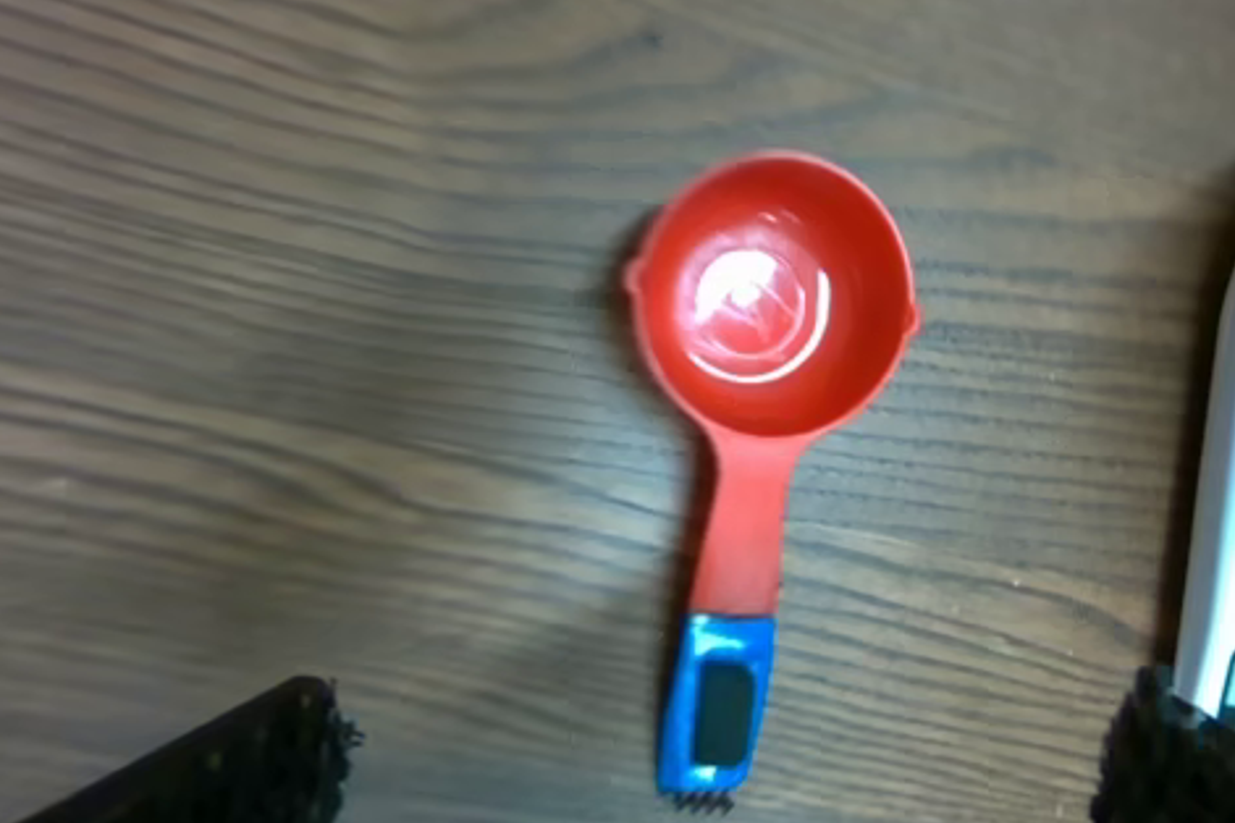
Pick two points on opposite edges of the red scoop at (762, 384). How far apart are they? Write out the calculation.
Actual span: about 5.1 cm
Opposite edges: (678, 400), (897, 359)
Apparent span = sqrt((897 - 678)^2 + (400 - 359)^2) = 223 px
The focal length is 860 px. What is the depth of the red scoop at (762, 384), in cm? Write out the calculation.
Distance = focal length * actual span / apparent span = 860 * 5.1 / 223 = 19.7 cm
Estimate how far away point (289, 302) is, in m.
0.195
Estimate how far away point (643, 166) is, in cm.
21.5
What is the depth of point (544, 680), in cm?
20.5
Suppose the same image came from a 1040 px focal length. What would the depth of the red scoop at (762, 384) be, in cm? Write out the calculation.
Distance = focal length * actual span / apparent span = 1040 * 5.1 / 223 = 23.8 cm
